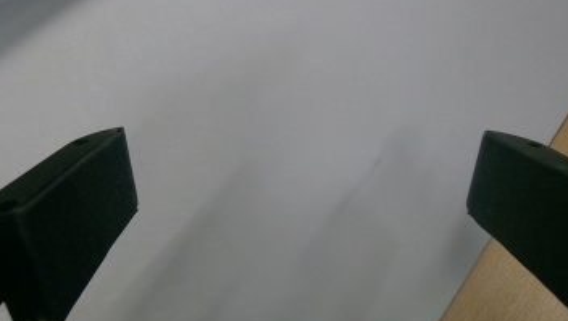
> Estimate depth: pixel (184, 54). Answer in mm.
approx. 157 millimetres
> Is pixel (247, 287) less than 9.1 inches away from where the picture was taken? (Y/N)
Y
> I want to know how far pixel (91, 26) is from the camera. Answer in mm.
approx. 165 millimetres
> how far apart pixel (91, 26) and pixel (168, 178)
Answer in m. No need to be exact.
approx. 0.09 metres
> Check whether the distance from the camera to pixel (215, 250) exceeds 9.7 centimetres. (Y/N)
Y
